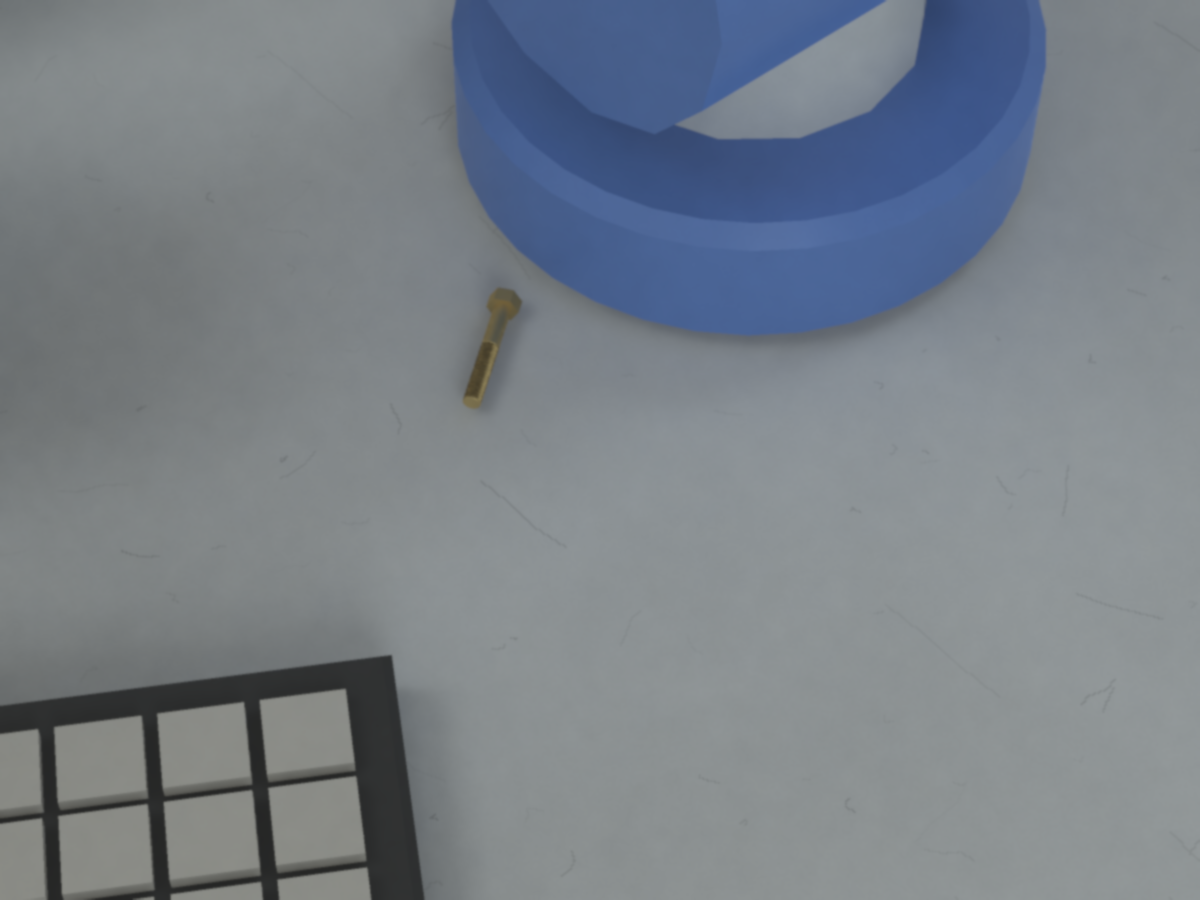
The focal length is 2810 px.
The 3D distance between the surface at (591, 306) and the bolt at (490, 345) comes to 2.6 centimetres.
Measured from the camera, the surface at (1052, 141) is 63.2 centimetres away.
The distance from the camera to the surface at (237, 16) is 65.6 centimetres.
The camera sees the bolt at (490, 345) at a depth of 59.0 centimetres.
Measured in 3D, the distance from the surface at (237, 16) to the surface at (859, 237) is 17.0 centimetres.
